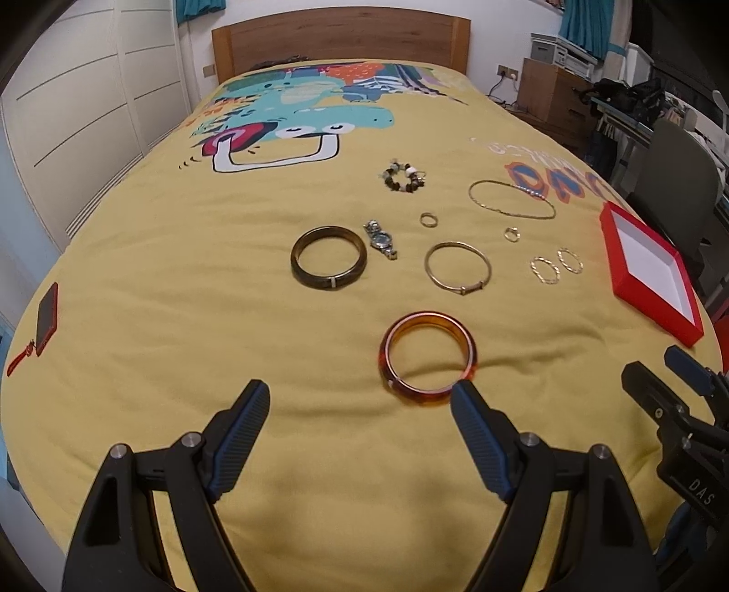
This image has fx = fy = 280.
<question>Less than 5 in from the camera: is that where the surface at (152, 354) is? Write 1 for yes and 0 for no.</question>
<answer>0</answer>
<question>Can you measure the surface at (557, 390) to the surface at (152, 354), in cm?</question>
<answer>35.9 cm.</answer>
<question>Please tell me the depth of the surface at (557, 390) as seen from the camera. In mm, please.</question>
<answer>180 mm.</answer>
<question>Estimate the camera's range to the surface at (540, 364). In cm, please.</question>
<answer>19.7 cm.</answer>
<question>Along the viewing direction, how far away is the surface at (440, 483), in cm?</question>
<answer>15.3 cm.</answer>
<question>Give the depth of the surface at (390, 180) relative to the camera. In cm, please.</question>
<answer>33.9 cm.</answer>
